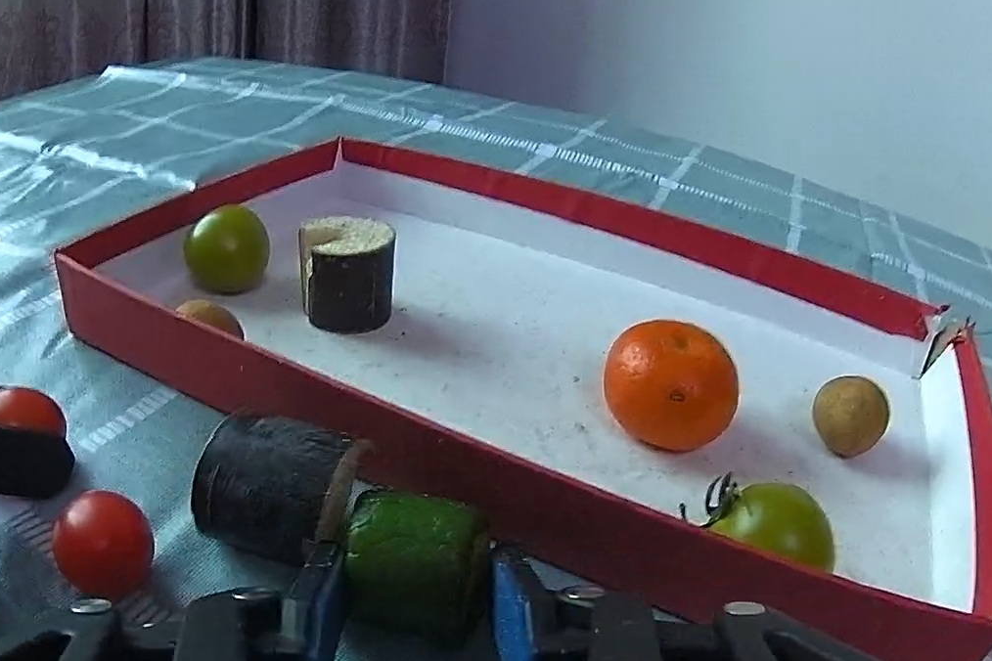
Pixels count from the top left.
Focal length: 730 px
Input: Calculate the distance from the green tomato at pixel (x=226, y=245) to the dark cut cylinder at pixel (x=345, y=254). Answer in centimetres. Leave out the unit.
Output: 5.7
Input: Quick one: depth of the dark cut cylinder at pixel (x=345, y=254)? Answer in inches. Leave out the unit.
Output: 10.0
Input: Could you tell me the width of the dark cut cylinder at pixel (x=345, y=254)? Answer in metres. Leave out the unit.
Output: 0.033
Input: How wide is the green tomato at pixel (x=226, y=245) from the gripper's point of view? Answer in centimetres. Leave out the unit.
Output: 3.5
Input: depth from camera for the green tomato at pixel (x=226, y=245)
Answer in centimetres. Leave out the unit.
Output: 27.9
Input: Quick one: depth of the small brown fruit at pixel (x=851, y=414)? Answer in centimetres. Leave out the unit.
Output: 21.9
